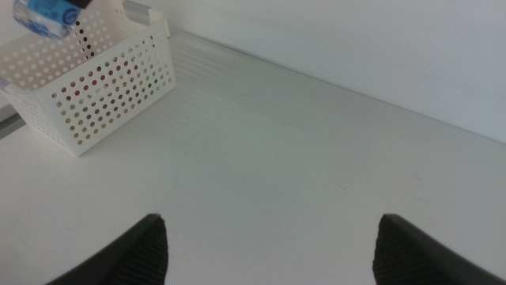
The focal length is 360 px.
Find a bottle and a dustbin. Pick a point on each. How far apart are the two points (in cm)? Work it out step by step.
Bottle: at (47, 16), depth ≈ 41.4 cm
Dustbin: at (94, 87), depth ≈ 55.0 cm
Offset in the image plane ≈ 6.2 cm
Depth offset = 55.0 - 41.4 = 13.6 cm
Total distance = √(offset in the image plane² + depth offset²) = √(6.2² + 13.6²) = 14.9 cm
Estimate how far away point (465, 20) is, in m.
0.484
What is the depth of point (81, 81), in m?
0.526
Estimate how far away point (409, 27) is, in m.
0.537
